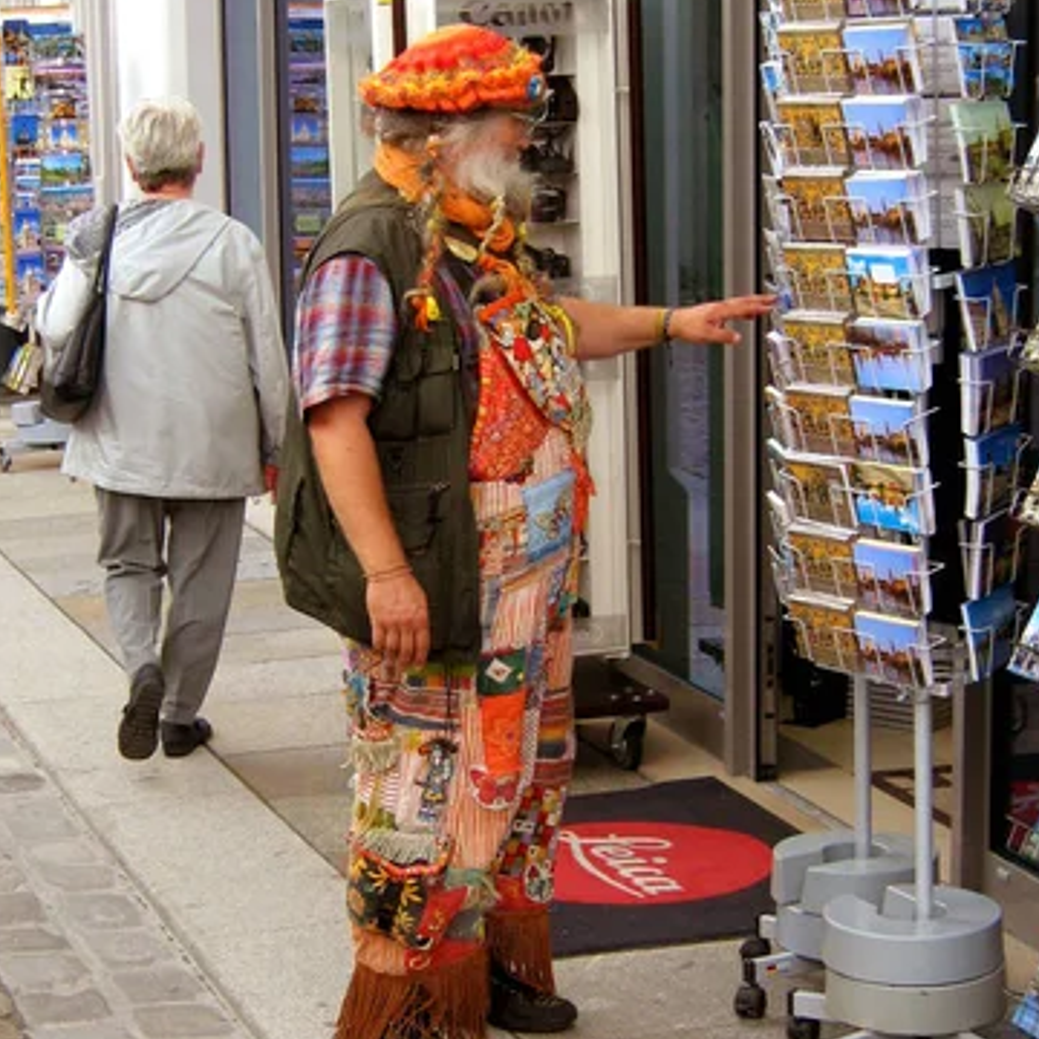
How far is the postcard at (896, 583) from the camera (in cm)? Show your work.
Edge pixels: (894, 543), (894, 615)
Real span: about 12.2 cm
Apparent span = 615 - 543 = 72 px
Focal length: about 2830 px
Depth = focal length * real span / apparent span = 2830 * 12.2 / 72 = 479.5 cm
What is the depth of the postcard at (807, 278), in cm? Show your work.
Edge pixels: (764, 278), (848, 278)
Real span: about 14.3 cm
Apparent span = 848 - 764 = 84 px
Depth = focal length * real span / apparent span = 2830 * 14.3 / 84 = 481.8 cm
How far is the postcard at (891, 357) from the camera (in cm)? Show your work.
Edge pixels: (851, 358), (933, 358)
Real span: about 13.6 cm
Apparent span = 933 - 851 = 82 px
Depth = focal length * real span / apparent span = 2830 * 13.6 / 82 = 469.4 cm
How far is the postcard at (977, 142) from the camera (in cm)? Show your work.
Edge pixels: (980, 101), (980, 184)
Real span: about 13.7 cm
Apparent span = 184 - 101 = 83 px
Depth = focal length * real span / apparent span = 2830 * 13.7 / 83 = 467.1 cm
